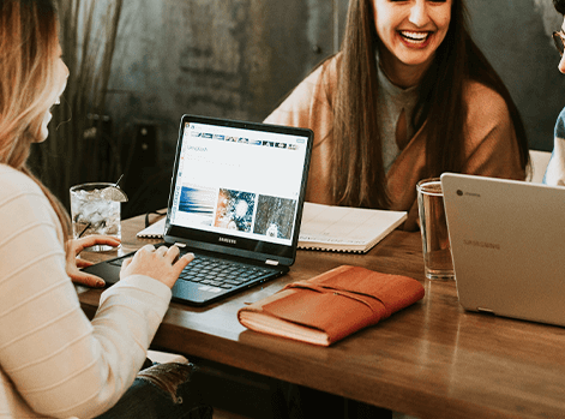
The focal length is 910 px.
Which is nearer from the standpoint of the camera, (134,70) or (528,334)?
(528,334)

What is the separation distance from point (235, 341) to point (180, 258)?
0.31 meters

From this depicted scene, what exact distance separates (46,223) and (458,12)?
137 centimetres

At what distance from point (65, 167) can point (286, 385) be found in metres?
1.42

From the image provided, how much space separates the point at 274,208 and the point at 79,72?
1.49m

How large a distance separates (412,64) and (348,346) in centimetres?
120

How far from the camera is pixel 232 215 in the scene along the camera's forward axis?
1.79 m

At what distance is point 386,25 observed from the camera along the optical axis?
2.26m

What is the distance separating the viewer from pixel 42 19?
130 centimetres

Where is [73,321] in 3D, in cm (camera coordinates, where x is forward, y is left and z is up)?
(124, 28, -15)

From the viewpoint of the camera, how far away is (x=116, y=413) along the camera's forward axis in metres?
1.56

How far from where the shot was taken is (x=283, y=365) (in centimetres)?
130

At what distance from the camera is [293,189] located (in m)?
1.72

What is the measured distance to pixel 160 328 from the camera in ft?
4.79

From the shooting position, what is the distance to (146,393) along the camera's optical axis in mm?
1630

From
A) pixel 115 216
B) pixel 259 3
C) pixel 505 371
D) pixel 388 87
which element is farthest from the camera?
pixel 259 3

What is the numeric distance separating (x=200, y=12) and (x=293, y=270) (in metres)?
1.86

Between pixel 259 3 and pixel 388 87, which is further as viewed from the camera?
pixel 259 3

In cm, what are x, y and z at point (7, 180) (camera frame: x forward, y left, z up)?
(122, 36, 4)

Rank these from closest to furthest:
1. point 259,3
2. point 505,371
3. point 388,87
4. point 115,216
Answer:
point 505,371, point 115,216, point 388,87, point 259,3

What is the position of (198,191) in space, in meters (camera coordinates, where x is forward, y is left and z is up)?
(1.83, 0.17, 0.04)

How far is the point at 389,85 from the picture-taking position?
236cm

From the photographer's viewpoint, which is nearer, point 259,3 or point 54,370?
point 54,370
